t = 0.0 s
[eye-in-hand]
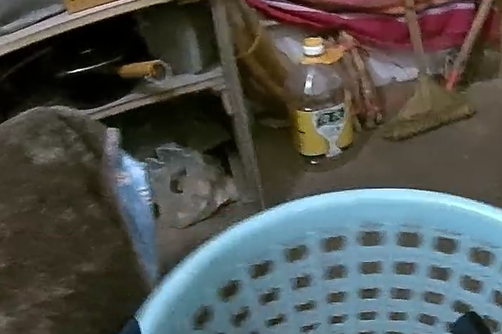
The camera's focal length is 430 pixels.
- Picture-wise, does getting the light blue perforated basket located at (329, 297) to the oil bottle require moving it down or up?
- up
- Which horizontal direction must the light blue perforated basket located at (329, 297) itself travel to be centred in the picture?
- left
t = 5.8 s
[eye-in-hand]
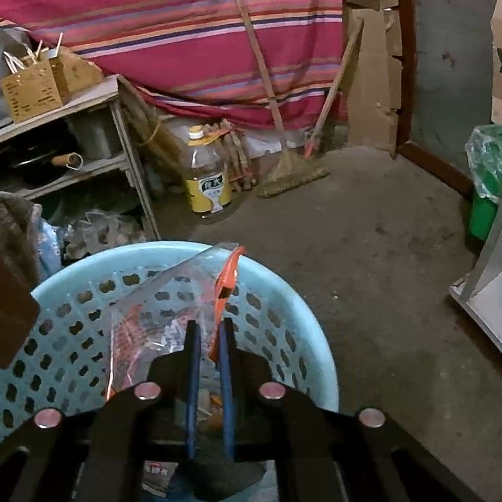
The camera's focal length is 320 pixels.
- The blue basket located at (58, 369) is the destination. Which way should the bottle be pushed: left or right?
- left
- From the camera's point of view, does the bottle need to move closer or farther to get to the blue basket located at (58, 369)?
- closer
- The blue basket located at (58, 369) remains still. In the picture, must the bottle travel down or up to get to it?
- down
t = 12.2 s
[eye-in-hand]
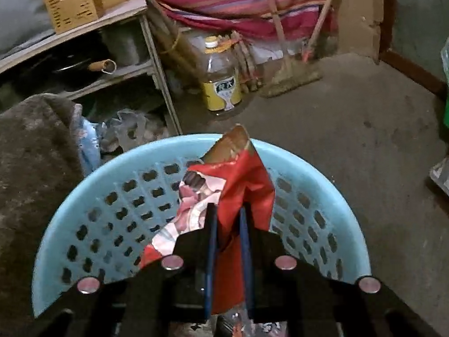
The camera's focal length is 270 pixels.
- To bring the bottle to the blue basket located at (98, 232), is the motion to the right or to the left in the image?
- left
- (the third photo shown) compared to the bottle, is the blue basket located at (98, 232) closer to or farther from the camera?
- closer
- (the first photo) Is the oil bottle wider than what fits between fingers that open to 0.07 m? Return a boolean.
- true
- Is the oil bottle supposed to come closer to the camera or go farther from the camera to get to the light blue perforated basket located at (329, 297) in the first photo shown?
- closer
